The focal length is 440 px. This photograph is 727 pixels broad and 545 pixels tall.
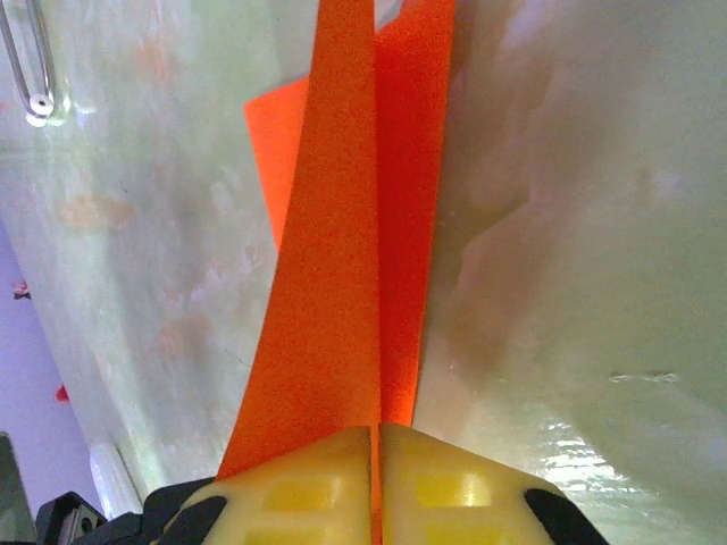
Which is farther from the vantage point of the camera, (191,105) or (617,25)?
(191,105)

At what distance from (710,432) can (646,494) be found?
0.061 ft

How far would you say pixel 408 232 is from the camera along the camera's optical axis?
10.3cm

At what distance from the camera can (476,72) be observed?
8.6 cm

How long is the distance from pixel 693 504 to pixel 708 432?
0.049 feet

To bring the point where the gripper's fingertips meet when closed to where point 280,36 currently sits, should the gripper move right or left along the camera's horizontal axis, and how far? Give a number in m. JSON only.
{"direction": "left", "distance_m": 0.026}

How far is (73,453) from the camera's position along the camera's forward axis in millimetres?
640

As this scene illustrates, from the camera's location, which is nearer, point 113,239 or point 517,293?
point 517,293

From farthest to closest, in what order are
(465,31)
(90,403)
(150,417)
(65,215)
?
(90,403)
(65,215)
(150,417)
(465,31)

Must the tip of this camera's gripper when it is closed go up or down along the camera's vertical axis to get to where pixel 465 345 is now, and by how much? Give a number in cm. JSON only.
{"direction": "up", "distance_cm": 1.9}

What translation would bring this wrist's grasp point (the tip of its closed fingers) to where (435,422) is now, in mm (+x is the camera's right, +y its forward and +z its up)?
(16, 24, -3)

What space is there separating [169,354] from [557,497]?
0.238m

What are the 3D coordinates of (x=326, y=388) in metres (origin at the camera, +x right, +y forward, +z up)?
(-0.008, 0.090, -0.023)

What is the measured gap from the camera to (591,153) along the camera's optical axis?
0.246 feet

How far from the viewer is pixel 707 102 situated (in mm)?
63

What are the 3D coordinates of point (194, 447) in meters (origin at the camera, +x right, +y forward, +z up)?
(-0.103, 0.264, -0.105)

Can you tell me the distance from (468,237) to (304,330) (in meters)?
0.040

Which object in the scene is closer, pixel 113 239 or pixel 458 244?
pixel 458 244

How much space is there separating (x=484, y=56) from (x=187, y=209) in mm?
146

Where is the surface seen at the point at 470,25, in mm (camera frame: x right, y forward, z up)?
(20, 84, 47)

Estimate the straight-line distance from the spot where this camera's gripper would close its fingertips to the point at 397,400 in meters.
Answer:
0.027

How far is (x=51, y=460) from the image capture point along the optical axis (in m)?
0.624

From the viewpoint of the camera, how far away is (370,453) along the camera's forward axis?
80mm

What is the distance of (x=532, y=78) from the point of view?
79 mm

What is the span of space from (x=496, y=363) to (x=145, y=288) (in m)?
0.221

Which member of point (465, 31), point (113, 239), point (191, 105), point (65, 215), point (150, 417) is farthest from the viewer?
point (65, 215)

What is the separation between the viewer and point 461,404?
109 millimetres
